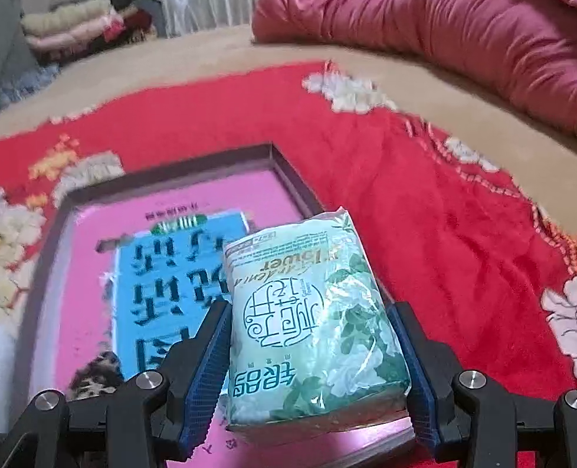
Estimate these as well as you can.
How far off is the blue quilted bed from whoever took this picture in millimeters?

Not visible

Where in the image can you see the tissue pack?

(315, 330)

